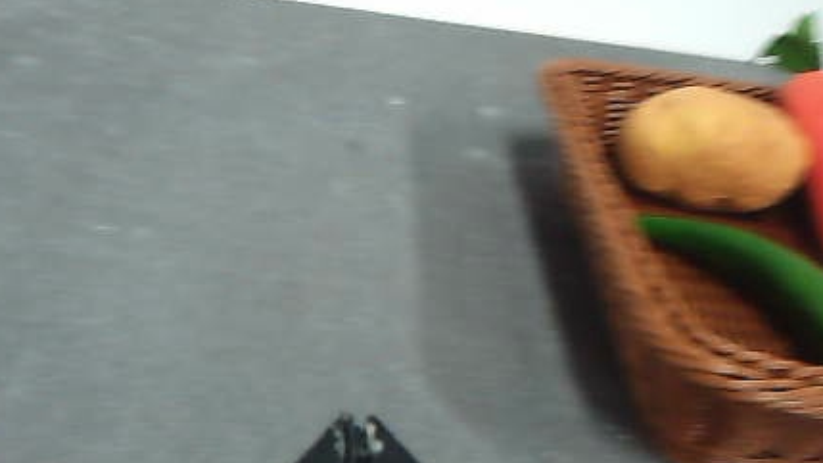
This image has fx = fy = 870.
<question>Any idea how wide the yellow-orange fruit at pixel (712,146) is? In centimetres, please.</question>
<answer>6</answer>
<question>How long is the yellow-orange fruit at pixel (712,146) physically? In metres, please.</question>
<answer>0.09</answer>
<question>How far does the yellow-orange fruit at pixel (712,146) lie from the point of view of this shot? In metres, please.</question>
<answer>0.44</answer>
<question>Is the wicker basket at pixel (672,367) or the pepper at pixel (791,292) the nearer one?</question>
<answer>wicker basket</answer>
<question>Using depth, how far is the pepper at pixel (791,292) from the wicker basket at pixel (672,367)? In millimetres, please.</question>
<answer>123</answer>
